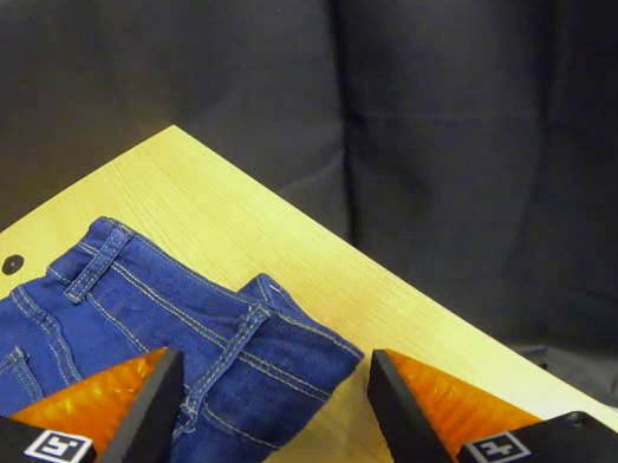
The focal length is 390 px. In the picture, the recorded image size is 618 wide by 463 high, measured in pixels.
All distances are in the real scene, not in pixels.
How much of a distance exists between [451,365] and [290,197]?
386mm

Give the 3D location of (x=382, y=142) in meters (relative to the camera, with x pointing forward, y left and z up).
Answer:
(0.510, -0.105, 0.140)

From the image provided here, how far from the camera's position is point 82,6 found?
0.214 meters

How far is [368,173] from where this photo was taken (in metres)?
0.559

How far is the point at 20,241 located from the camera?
0.264 meters

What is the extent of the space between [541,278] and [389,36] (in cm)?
48.4

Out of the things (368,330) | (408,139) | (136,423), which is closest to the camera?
(136,423)

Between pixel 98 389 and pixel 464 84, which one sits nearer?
pixel 98 389

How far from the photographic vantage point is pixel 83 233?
264 mm

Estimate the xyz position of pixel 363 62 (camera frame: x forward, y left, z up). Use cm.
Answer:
(44.2, -7.6, 24.7)

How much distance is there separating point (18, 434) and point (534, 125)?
53.7 cm

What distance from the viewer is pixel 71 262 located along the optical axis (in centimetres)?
21.2

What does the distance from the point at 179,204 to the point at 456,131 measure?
0.364 m

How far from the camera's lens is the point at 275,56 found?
1.305 feet

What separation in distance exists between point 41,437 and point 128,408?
1.36 inches

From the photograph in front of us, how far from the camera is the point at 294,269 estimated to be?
244 millimetres

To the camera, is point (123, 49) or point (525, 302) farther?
point (525, 302)

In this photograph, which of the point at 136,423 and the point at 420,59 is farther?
the point at 420,59

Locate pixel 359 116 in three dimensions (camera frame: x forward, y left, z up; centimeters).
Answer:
(50.1, -7.4, 18.0)

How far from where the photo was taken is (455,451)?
0.077 meters

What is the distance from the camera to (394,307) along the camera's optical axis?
0.225m

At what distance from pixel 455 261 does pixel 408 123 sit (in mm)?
280

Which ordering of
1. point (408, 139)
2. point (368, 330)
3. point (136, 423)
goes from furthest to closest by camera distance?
point (408, 139)
point (368, 330)
point (136, 423)
